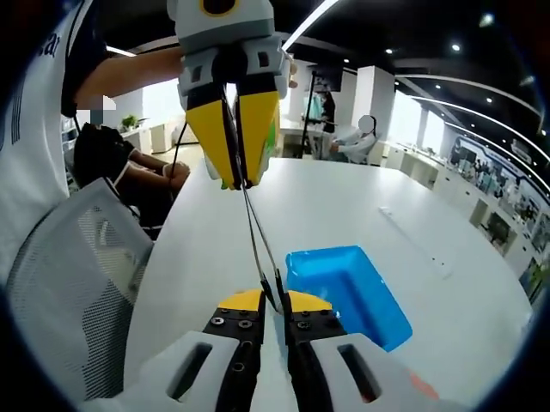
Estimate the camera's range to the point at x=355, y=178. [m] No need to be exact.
0.69 m
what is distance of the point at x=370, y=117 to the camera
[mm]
1890 mm
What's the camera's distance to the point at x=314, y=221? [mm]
402 mm
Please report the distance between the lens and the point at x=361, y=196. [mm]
552 mm
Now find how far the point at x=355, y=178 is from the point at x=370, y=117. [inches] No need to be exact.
72 in
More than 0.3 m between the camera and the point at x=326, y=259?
nope
